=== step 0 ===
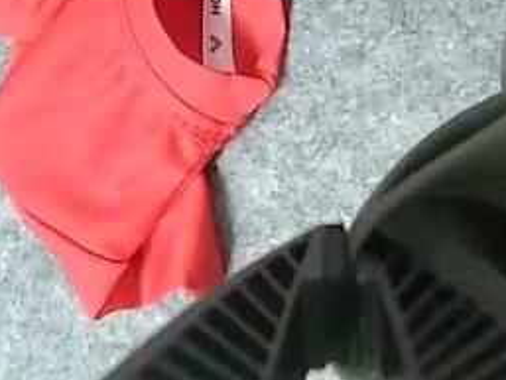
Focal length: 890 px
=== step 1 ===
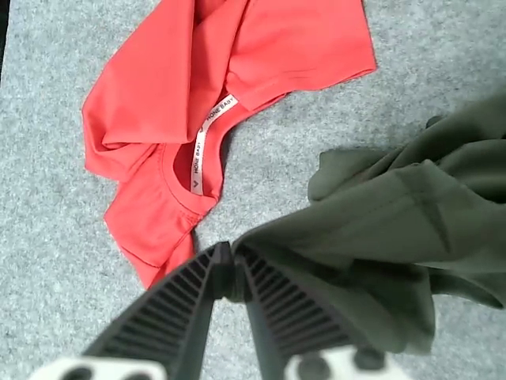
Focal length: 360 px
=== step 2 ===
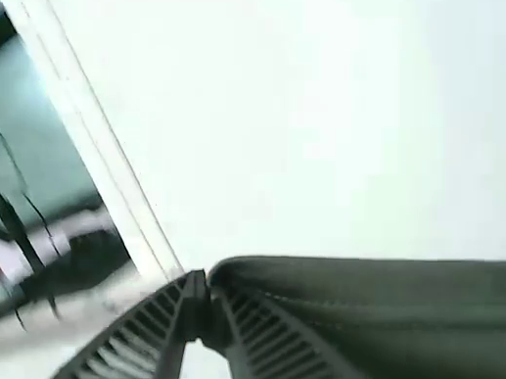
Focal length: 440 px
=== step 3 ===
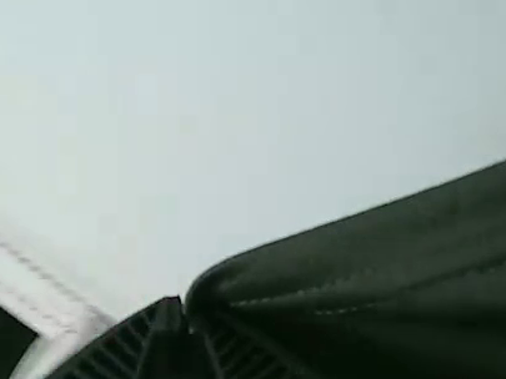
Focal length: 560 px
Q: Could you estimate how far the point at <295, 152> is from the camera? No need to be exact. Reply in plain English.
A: The depth of the point at <295, 152> is 44 centimetres.
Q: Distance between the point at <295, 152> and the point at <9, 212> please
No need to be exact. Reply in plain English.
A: A straight line from the point at <295, 152> to the point at <9, 212> would be 26 centimetres long.
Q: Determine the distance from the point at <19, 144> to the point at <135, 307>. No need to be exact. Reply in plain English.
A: The point at <19, 144> and the point at <135, 307> sit about 18 centimetres from each other.
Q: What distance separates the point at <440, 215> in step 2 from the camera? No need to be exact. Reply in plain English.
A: The estimated depth of the point at <440, 215> in step 2 from the camera is 44 centimetres.
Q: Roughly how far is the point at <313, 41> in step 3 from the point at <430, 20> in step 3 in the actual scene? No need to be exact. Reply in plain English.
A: The Euclidean distance from the point at <313, 41> in step 3 to the point at <430, 20> in step 3 measures 8 centimetres.
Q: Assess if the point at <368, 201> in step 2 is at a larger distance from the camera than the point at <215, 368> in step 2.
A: no
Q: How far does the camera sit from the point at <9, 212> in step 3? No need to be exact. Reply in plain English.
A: The camera's distance to the point at <9, 212> in step 3 comes out to 49 centimetres.
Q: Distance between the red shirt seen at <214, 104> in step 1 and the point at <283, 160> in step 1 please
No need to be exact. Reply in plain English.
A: The actual distance between the red shirt seen at <214, 104> in step 1 and the point at <283, 160> in step 1 is close to 7 centimetres.
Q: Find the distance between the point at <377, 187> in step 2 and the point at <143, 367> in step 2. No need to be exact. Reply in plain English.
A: The segment joining the point at <377, 187> in step 2 and the point at <143, 367> in step 2 has a length of 39 centimetres.
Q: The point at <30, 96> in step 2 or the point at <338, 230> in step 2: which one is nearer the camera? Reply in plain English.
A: Comparing the point at <30, 96> in step 2 and the point at <338, 230> in step 2, the smaller distance from the camera belongs to the point at <338, 230> in step 2.
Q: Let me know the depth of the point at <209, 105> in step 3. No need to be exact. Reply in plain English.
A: The estimated depth of the point at <209, 105> in step 3 from the camera is 43 centimetres.
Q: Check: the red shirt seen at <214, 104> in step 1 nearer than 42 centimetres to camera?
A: yes
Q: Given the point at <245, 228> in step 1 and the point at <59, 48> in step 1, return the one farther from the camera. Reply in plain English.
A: Of the point at <245, 228> in step 1 and the point at <59, 48> in step 1, the one with the larger depth is the point at <59, 48> in step 1.
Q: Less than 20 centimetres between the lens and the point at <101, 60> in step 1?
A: no
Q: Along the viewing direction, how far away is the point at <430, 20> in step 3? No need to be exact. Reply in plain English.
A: From the lens, the point at <430, 20> in step 3 is about 39 centimetres away.
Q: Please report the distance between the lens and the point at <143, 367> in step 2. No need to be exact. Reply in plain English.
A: Along the camera's viewing axis, the point at <143, 367> in step 2 is 9 centimetres out.
